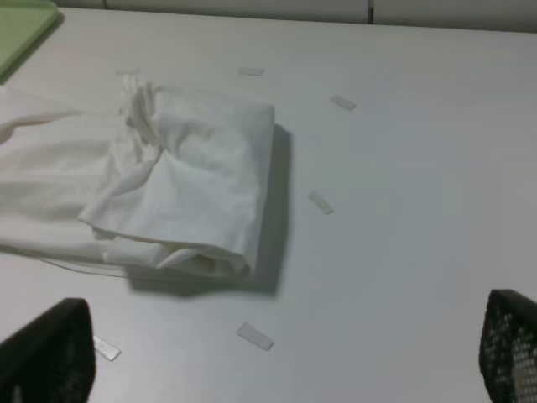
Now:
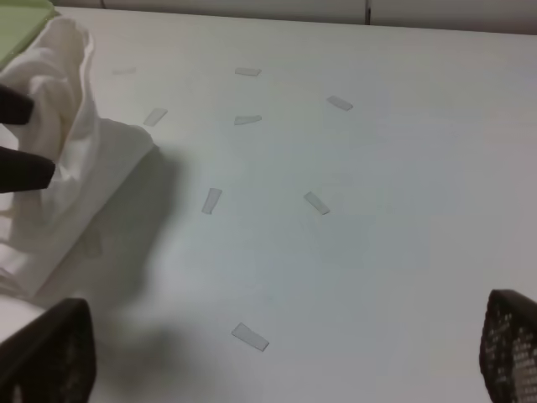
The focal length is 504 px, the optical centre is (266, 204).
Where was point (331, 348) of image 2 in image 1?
[335, 348]
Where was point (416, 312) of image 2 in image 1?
[421, 311]
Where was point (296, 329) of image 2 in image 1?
[301, 328]
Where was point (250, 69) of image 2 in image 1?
[253, 68]
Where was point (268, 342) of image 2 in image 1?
[273, 342]
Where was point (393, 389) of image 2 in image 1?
[397, 388]
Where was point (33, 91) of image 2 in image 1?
moved
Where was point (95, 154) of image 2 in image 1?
moved
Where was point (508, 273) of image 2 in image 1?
[512, 272]
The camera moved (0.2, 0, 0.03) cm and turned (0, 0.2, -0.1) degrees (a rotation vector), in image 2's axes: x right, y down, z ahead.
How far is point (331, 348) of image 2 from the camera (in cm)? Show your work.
Same point in image 1: (335, 348)
Lens distortion: small
Without the rotation = (335, 348) rotated by (0, -0.2, 0.1) degrees = (333, 348)
Shift in x = 333 - 331 = 2 px, too small to triangulate
Estimated depth ≈ 37.7 cm
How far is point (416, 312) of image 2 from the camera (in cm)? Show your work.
Same point in image 1: (421, 311)
Lens distortion: small
Without the rotation = (421, 311) rotated by (0, -0.2, 0.1) degrees = (419, 311)
Shift in x = 419 - 416 = 3 px, too small to triangulate
Estimated depth ≈ 38.8 cm
